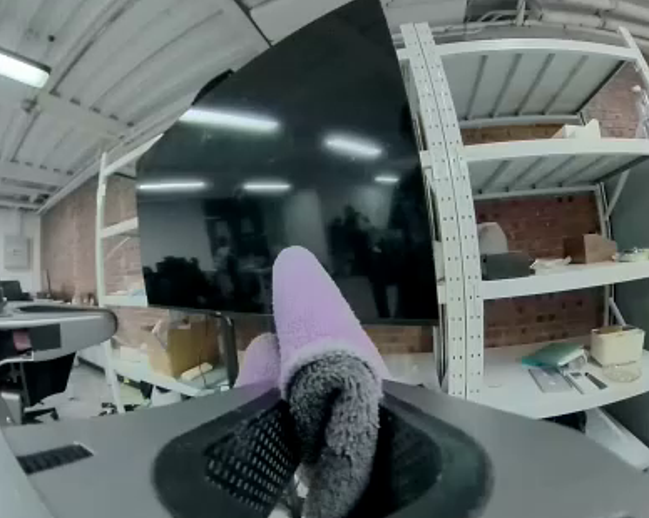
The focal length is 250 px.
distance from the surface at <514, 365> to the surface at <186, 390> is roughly 1622 mm
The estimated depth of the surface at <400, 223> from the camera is 453 mm.
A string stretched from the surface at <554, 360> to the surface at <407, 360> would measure 747 mm.
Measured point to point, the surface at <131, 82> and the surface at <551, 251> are 3696 mm apart.
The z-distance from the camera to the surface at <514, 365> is 1008 mm.
